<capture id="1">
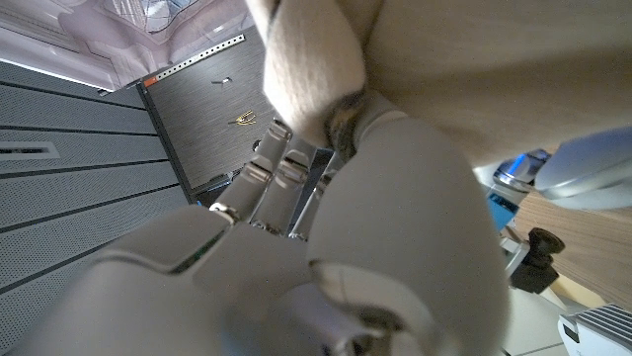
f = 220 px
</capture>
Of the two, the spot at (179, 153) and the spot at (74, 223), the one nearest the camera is the spot at (74, 223).
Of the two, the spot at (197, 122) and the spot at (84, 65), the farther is the spot at (197, 122).
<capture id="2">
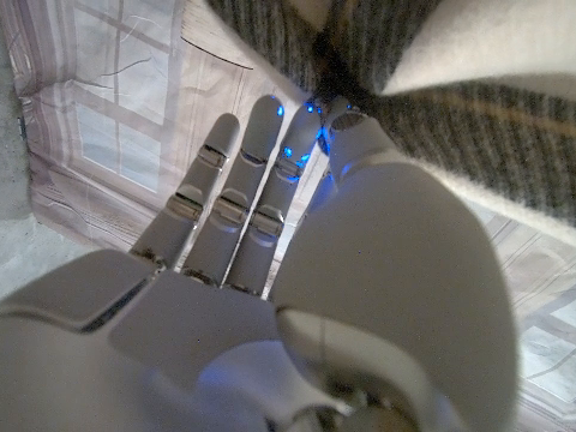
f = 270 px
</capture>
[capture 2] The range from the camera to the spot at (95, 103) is 0.5 meters.
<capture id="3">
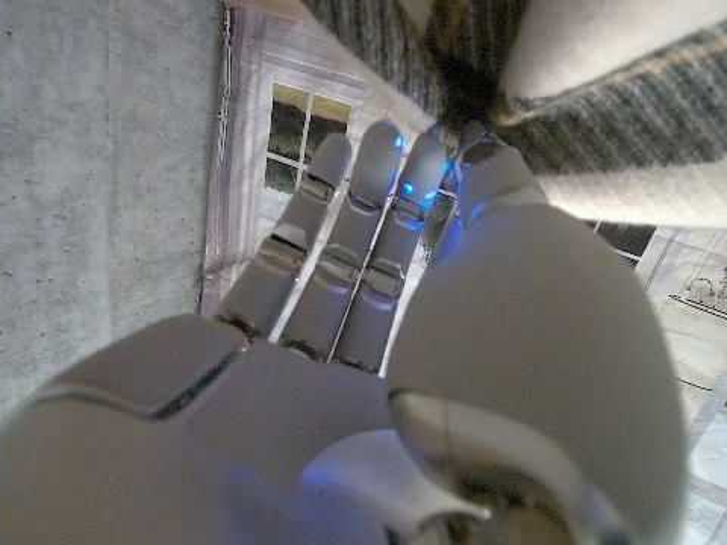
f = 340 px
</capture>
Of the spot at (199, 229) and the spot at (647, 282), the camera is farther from the spot at (199, 229).
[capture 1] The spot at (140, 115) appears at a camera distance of 1.7 meters.
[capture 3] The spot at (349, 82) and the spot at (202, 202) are 0.5 meters apart.
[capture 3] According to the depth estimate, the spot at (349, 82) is 0.6 meters from the camera.
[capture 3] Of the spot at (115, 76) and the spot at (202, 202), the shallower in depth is the spot at (115, 76).
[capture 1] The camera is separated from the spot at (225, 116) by 1.8 meters.
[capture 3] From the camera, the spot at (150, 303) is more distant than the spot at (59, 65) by 0.3 meters.
